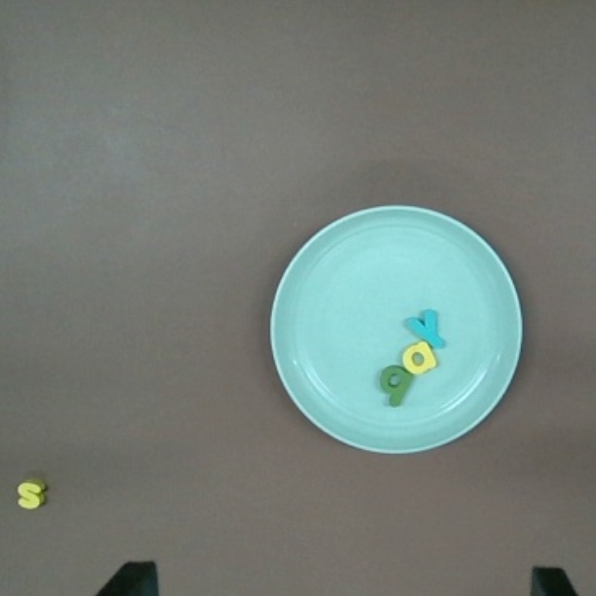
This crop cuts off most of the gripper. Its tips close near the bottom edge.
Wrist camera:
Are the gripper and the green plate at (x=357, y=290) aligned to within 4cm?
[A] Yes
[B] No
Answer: [B] No
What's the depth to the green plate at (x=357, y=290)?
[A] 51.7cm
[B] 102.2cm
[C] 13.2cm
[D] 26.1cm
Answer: [A] 51.7cm
